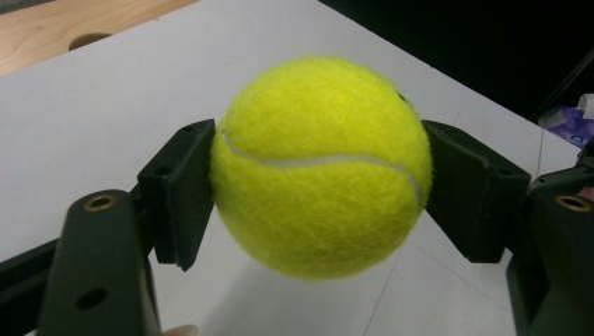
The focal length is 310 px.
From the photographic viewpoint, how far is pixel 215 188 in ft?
0.311

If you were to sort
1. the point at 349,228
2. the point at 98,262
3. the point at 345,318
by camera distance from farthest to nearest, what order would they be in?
1. the point at 345,318
2. the point at 349,228
3. the point at 98,262

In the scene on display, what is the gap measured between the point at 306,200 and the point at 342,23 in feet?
1.214

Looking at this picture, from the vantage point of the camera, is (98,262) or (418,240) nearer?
(98,262)

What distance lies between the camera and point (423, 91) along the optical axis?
342 millimetres

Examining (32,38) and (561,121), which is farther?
(561,121)

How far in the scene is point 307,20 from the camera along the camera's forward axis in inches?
14.61

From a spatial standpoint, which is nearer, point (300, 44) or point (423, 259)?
point (423, 259)

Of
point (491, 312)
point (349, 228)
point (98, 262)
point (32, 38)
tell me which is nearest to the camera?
point (98, 262)

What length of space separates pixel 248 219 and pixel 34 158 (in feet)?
0.599

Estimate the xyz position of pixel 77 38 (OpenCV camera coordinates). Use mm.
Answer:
(-210, -124, 289)

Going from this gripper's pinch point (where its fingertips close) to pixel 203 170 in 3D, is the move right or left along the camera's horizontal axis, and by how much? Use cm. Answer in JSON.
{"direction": "left", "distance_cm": 3.3}

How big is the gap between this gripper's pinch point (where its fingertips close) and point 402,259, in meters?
0.142

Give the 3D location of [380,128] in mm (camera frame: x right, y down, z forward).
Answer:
(21, -10, 78)

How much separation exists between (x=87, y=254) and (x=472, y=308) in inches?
9.03

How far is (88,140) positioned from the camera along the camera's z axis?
20.4 centimetres

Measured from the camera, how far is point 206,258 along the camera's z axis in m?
0.179

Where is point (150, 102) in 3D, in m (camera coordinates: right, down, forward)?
(-0.114, -0.051, 0.236)

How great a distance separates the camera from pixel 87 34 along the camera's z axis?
0.295 m

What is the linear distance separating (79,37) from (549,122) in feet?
3.187

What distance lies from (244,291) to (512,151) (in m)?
0.305

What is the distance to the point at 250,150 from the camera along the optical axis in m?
0.082

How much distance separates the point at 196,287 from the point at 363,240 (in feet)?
0.408

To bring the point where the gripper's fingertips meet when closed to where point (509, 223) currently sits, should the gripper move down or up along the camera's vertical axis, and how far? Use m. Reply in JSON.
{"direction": "down", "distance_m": 0.019}

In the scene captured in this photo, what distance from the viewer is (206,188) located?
0.313ft

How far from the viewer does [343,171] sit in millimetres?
75

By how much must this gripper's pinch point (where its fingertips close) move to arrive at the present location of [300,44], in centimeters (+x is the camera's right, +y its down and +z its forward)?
(-0.1, -13.3, 22.9)
